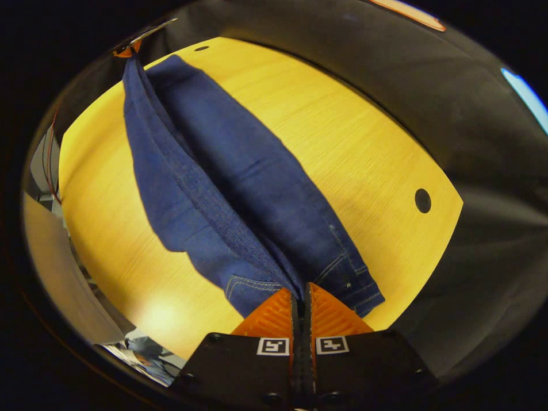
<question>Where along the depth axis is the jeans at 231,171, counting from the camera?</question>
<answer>about 25.4 cm</answer>
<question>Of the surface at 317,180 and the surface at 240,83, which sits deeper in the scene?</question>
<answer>the surface at 240,83</answer>
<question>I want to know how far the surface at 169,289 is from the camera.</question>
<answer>about 22.2 cm</answer>
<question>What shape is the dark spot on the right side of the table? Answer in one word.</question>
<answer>Round</answer>
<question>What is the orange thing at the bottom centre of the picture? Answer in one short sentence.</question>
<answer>It is the pair of fingers of the camera's own gripper.</answer>
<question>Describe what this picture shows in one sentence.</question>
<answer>A gripper with orange fingers is holding the edge of a pair of dark blue jeans on a yellowish wooden table, while another orange gripper holds them at the far end.</answer>
